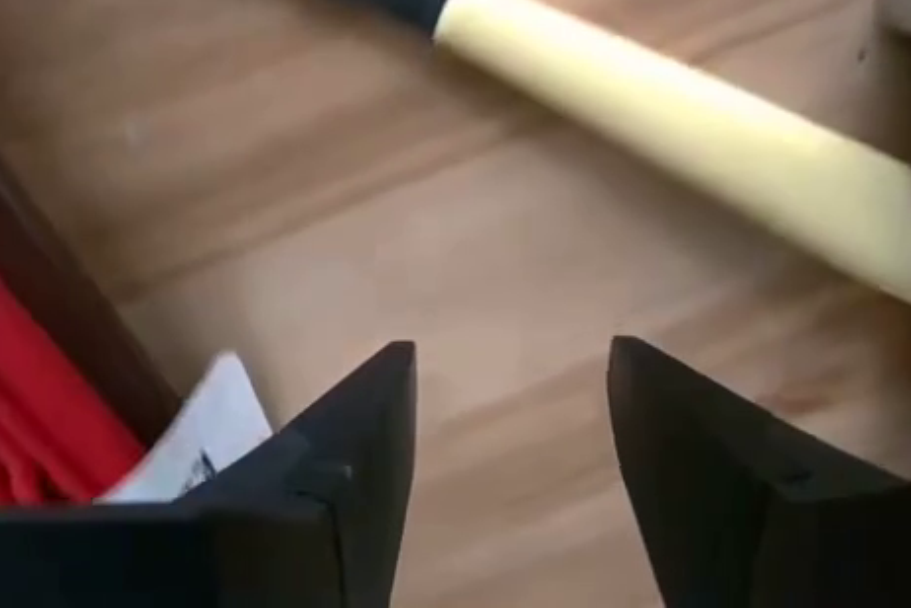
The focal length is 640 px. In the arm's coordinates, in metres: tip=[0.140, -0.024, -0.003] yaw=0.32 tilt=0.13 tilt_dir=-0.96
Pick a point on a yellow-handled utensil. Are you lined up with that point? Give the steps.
Yellow-handled utensil: at (673, 123)
Where the gripper would land: (503, 329)
Error right in the picture: about 0.023 m
Error up in the picture: about 0.041 m
Picture right, in the arm's axes = (cos(yaw), sin(yaw)) = (cos(0.32), sin(0.32)) = (0.949, 0.315)
Picture up, in the arm's axes = (-sin(yaw), cos(yaw)) = (-0.315, 0.949)
Move = error right * picture right + error up * picture up = 0.023 * (0.949, 0.315) + 0.041 * (-0.315, 0.949) = (0.009, 0.046) m
Target = tip + move = (0.140, -0.024) + (0.009, 0.046) = (0.149, 0.022) m
Distance to move = sqrt(0.009^2 + 0.046^2) = 0.047 m
Lined up (within 0.02 m)? 0.047 >= 0.02, so no
